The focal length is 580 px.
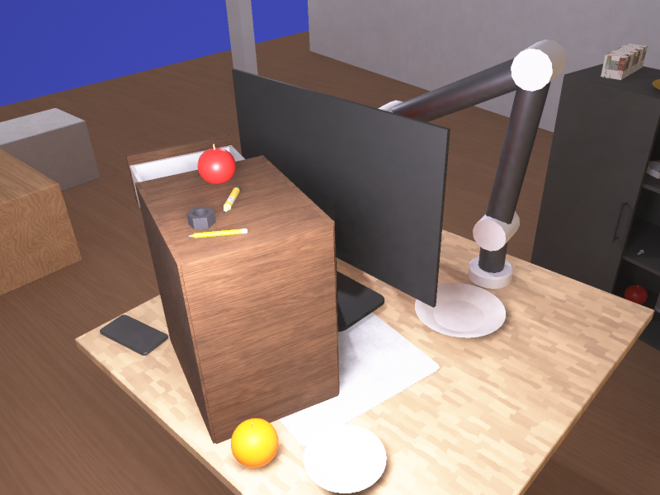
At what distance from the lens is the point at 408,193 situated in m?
1.082

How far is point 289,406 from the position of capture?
42.84 inches

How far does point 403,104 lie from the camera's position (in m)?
1.347

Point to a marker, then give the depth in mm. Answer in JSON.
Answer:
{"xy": [232, 198], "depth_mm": 998}

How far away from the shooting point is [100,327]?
134.5 cm

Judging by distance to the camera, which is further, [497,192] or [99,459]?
[99,459]

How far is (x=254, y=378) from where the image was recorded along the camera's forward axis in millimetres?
1015

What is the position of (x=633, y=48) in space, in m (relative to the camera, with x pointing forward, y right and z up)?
(2.069, 1.073, 0.705)

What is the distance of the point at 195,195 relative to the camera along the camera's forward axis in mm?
1037

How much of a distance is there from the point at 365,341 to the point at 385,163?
40.3 cm

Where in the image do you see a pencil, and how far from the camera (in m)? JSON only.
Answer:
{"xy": [219, 233], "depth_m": 0.910}

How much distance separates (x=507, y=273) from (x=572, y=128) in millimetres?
959

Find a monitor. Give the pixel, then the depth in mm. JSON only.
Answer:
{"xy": [355, 181], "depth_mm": 1175}

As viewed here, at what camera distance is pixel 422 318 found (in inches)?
51.24

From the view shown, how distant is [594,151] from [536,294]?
0.915 metres

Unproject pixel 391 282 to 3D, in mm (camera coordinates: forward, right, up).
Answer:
(1218, 128, -73)

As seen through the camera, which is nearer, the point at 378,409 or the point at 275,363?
the point at 275,363

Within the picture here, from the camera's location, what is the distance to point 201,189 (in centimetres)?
105.9

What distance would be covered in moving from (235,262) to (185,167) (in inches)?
19.11

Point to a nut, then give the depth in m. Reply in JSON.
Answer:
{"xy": [201, 218], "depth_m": 0.924}

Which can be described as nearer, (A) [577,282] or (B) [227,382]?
(B) [227,382]
